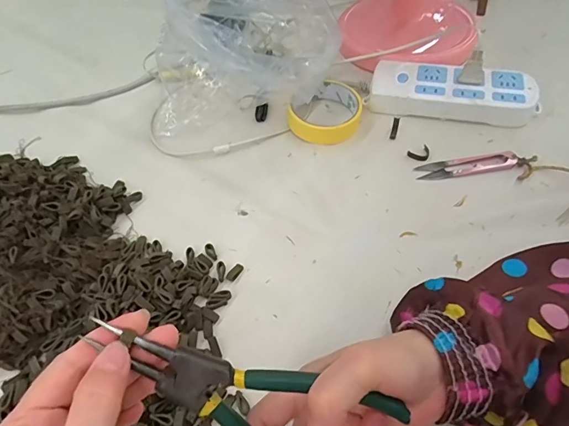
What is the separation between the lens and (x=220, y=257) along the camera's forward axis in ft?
1.27

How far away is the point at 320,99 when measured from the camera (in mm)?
523

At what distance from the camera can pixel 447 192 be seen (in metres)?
0.42

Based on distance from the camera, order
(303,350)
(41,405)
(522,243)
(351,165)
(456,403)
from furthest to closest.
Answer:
(351,165) → (522,243) → (303,350) → (456,403) → (41,405)

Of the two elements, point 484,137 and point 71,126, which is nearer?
point 484,137

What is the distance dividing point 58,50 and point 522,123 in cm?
64.6

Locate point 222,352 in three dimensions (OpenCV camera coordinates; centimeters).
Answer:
(-5.0, 11.3, 33.2)

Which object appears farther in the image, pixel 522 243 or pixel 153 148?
pixel 153 148

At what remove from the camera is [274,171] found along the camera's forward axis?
0.45m

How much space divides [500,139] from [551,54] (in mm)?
268

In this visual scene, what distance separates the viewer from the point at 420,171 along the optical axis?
0.44 meters

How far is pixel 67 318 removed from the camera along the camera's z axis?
349 mm

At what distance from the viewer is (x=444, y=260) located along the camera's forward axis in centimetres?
37.2

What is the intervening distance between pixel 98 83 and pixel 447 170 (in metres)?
0.47

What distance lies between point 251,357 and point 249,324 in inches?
1.13

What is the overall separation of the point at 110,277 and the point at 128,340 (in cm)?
16.9

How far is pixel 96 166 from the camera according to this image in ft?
1.54

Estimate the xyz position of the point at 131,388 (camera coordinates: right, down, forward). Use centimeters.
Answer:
(-8.5, 9.7, 22.7)

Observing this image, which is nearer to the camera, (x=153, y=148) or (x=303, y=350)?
(x=303, y=350)

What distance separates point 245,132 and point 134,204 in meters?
0.15

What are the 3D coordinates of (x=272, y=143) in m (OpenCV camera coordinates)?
(-0.015, -0.081, 0.481)

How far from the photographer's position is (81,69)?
1.941 ft

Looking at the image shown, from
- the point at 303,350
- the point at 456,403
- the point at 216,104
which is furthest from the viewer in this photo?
the point at 216,104
